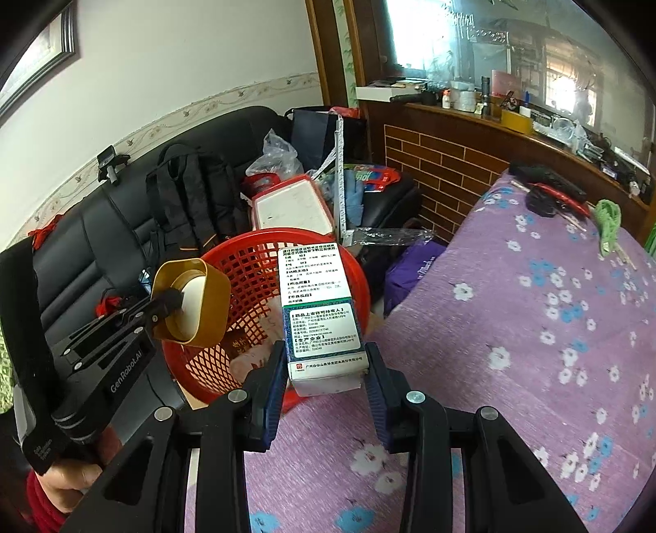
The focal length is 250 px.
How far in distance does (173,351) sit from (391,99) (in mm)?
974

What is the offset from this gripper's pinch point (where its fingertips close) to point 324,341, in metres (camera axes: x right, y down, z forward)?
(0.000, -0.011, -0.022)

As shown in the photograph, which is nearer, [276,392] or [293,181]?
[276,392]

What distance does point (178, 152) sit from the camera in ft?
1.947

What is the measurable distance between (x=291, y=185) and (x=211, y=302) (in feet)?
2.374

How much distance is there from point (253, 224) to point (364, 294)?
25.54 inches

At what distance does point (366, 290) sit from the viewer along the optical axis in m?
0.220

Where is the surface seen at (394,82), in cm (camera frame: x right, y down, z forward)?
(29.0, -81.2, 75.0)

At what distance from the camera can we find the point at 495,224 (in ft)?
1.004

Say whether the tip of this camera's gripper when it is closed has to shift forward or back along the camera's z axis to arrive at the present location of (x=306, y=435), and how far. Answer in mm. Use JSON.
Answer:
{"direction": "forward", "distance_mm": 39}

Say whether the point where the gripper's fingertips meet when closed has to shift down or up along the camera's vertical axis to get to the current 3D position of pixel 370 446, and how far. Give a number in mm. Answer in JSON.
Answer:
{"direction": "down", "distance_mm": 85}

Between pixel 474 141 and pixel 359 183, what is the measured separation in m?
0.451

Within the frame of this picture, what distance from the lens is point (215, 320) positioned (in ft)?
0.537

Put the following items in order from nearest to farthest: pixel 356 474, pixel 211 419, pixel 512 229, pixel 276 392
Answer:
1. pixel 211 419
2. pixel 276 392
3. pixel 356 474
4. pixel 512 229

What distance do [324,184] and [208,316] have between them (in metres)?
0.798

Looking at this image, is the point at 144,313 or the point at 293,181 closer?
the point at 144,313

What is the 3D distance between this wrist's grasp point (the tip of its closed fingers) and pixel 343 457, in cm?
9.6

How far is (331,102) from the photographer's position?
105.2cm

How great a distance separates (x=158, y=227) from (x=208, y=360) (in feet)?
2.264

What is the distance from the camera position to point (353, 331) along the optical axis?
0.110 meters

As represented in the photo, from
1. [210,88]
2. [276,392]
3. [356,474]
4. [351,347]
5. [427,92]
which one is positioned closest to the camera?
[276,392]

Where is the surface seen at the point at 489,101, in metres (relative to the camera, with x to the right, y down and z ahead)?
(0.586, -0.638, 0.560)

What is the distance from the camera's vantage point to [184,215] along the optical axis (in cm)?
65.7

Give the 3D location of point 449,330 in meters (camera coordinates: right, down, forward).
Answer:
(0.118, 0.045, 0.212)

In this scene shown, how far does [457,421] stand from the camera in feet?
0.211

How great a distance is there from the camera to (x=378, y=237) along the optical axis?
0.741 meters
